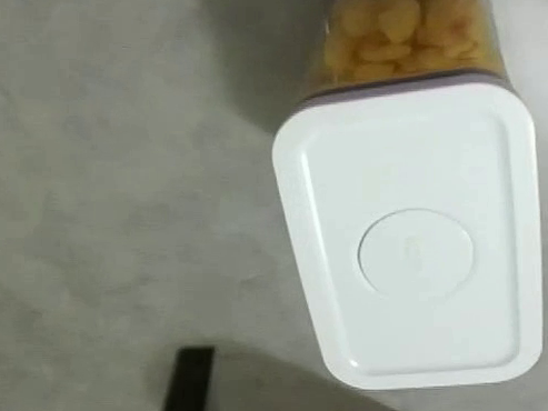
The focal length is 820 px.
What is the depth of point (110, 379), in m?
0.69
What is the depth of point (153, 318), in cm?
63.6
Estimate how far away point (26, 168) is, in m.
0.56
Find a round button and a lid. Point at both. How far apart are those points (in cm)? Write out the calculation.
Round button: pixel (417, 244), depth ≈ 36.1 cm
Lid: pixel (407, 167), depth ≈ 33.7 cm
Gap in the image plane ≈ 3.2 cm
Depth gap = 36.1 - 33.7 = 2.4 cm
Straight-line distance = √(gap in the image plane² + depth gap²) = √(3.2² + 2.4²) = 4.0 cm
